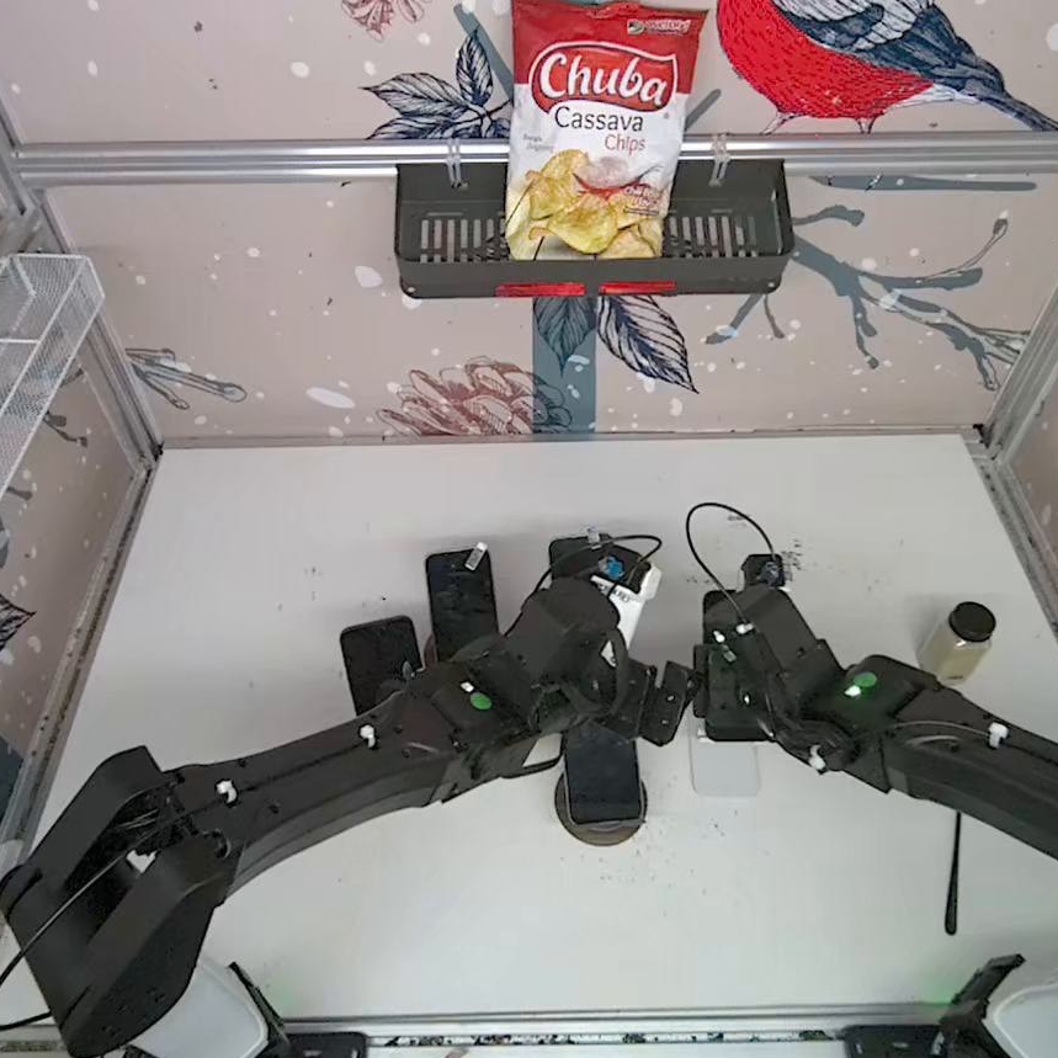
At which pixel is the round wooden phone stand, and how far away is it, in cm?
(602, 834), 87.6 cm
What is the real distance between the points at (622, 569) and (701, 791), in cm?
31.7
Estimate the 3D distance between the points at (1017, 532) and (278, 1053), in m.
1.023
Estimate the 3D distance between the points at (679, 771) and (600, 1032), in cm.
25.3
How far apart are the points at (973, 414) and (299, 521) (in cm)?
93.6
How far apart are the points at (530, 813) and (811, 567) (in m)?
0.464
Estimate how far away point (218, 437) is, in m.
1.272
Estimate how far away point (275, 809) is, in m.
0.480
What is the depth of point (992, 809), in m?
0.650
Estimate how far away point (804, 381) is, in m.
1.225
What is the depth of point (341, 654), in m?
0.848
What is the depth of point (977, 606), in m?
0.933
